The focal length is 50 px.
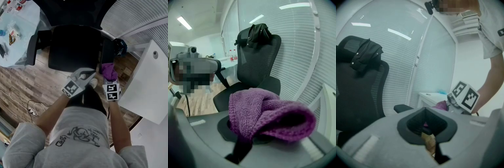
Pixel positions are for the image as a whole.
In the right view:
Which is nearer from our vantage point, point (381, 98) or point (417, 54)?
point (381, 98)

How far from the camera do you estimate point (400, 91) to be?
1.799ft

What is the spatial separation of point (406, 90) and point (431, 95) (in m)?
0.305

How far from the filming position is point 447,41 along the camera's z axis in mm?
883

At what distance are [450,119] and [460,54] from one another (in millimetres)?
1934

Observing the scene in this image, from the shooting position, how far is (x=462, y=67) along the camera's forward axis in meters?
1.097

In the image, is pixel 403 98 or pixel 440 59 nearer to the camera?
pixel 403 98

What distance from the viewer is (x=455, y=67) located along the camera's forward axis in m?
1.201

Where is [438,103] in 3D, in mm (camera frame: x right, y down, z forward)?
(80, 87, 198)

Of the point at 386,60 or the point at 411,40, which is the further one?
the point at 411,40

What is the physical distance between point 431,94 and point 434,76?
1.040 feet

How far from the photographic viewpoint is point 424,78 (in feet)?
2.288

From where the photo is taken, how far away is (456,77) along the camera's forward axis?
117.8cm

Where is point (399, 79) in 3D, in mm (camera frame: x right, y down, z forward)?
(-228, -45, 520)

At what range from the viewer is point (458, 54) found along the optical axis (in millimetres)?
1205

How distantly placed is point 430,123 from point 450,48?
1580 mm

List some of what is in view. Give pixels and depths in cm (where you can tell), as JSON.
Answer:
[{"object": "chair", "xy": [352, 92]}, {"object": "dark jacket", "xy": [365, 53]}, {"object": "armrest", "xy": [403, 107], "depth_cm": 26.6}]

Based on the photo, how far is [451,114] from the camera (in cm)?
6.6
